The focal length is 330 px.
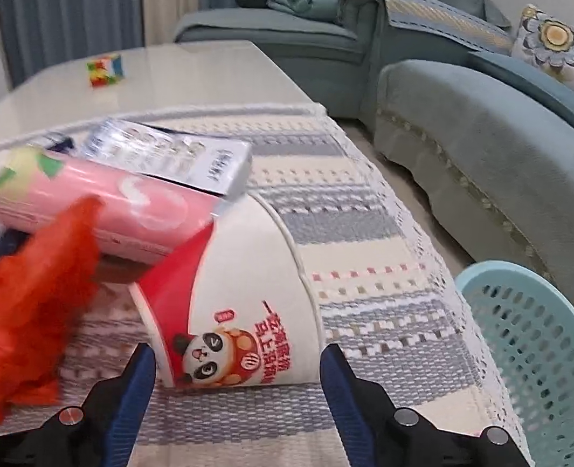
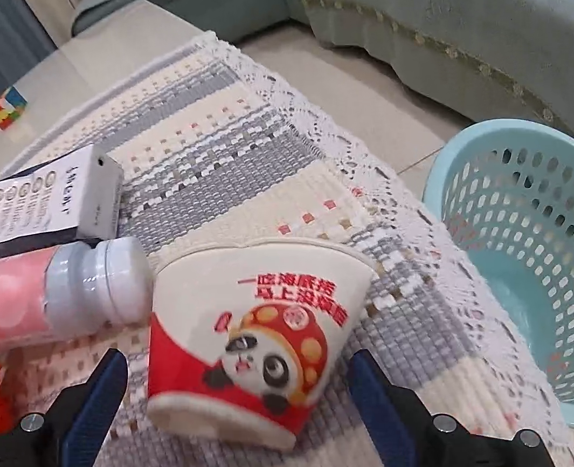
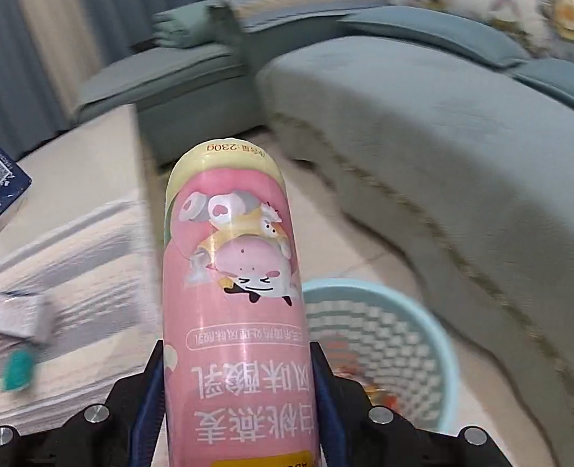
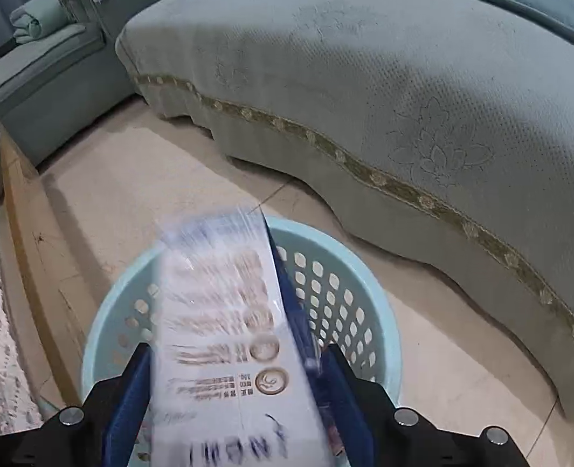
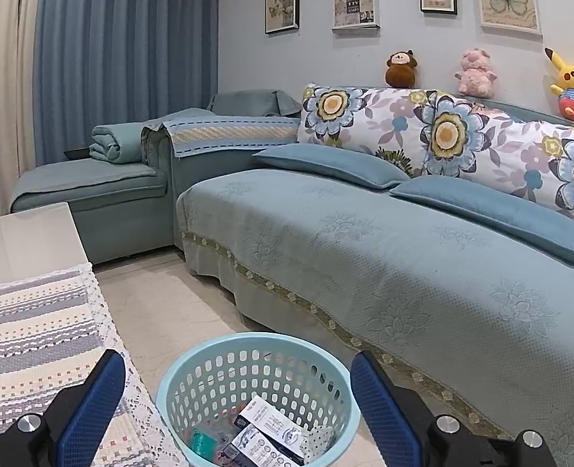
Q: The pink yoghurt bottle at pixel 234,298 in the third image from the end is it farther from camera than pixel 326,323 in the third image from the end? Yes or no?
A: no
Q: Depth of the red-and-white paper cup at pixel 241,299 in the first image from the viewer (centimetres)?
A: about 13.4 cm
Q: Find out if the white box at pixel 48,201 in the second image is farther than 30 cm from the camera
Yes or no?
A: no
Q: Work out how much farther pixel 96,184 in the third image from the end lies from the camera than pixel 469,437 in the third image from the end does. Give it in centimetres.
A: about 52.4 cm
